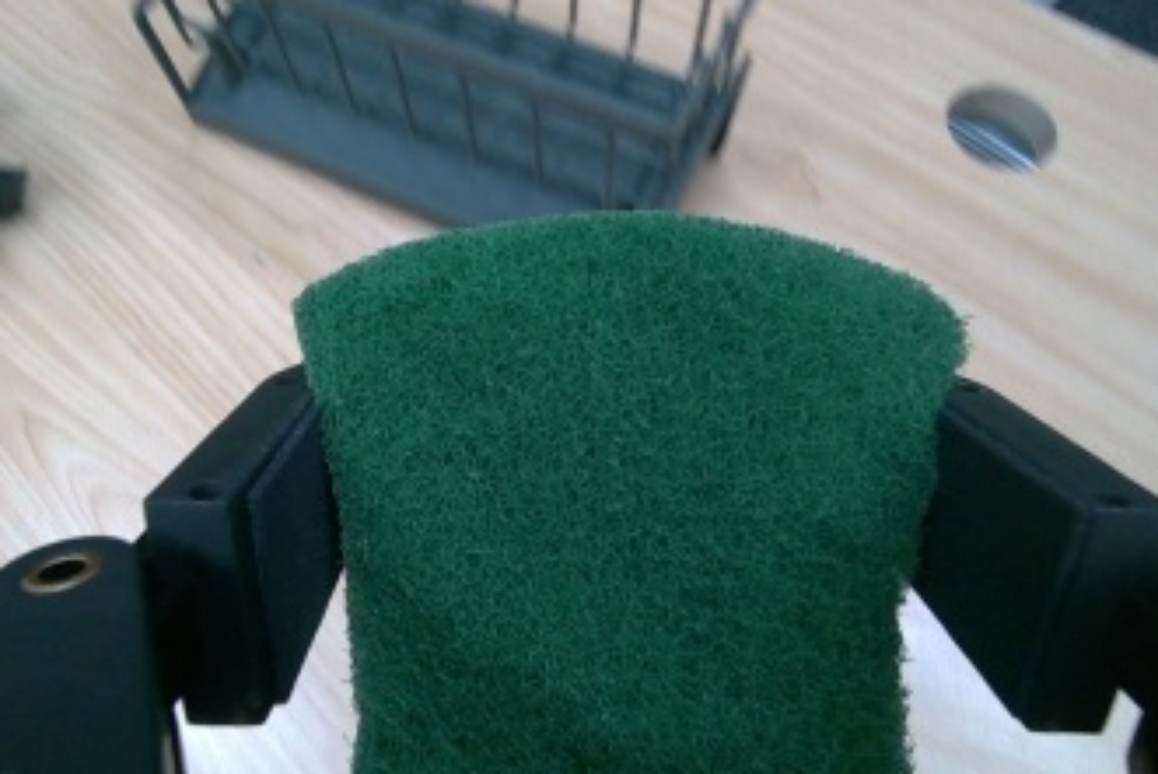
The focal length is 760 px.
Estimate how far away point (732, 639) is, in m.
0.081
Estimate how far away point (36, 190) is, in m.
0.339
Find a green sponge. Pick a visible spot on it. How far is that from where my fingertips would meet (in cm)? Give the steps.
Where the fingertips would meet: at (615, 425), depth ~ 11.2 cm
Green sponge: at (631, 390), depth ~ 8.3 cm
Forward = object depth - fingertip depth = 8.3 - 11.2 = -2.9 cm
Right of the fingertips ~ -0.1 cm
Down from the fingertips ~ -0.6 cm
Distance = sqrt(forward**2 + right**2 + down**2) = sqrt((-2.9)**2 + (-0.1)**2 + (-0.6)**2) = 3.0 cm
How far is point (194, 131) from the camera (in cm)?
35.2
